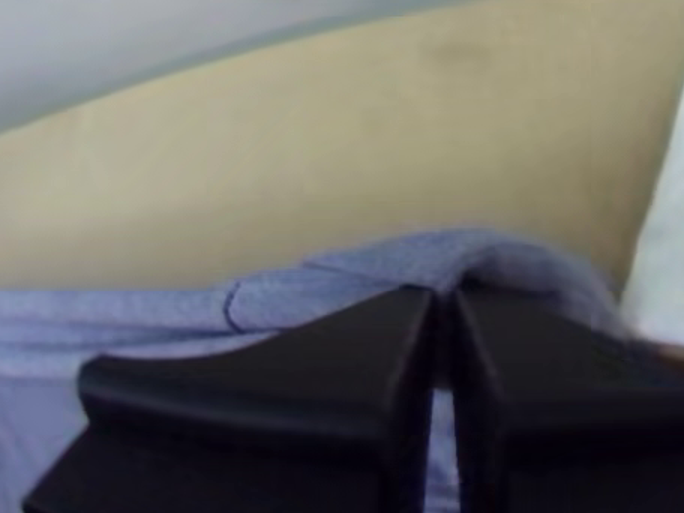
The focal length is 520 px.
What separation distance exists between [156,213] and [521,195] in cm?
20.5

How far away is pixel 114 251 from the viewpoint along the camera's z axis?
294 mm

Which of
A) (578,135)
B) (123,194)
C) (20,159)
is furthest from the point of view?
(20,159)

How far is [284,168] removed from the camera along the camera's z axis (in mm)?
277

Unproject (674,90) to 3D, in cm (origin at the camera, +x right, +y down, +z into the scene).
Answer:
(17.6, -8.4, 22.3)

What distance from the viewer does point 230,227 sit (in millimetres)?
275

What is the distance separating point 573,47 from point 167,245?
256 mm

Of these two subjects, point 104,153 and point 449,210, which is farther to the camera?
point 104,153

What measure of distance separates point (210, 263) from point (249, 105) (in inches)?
3.87

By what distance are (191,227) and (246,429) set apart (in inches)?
10.01

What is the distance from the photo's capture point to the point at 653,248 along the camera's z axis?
0.509ft

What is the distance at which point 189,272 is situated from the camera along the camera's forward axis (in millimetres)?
274

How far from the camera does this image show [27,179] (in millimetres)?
345

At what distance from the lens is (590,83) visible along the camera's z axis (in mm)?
239

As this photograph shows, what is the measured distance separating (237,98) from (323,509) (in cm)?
29.7

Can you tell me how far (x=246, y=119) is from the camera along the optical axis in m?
0.296

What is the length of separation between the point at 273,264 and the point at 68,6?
0.826ft

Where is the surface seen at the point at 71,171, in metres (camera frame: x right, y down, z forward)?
(-0.197, -0.049, 0.330)

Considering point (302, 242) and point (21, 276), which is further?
point (21, 276)

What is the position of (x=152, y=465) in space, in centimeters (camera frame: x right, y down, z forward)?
(-1.8, 2.0, 4.2)

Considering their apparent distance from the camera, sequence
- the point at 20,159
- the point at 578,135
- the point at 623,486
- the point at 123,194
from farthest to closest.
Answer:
1. the point at 20,159
2. the point at 123,194
3. the point at 578,135
4. the point at 623,486

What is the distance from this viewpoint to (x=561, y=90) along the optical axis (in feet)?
0.797

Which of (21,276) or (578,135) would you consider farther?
(21,276)
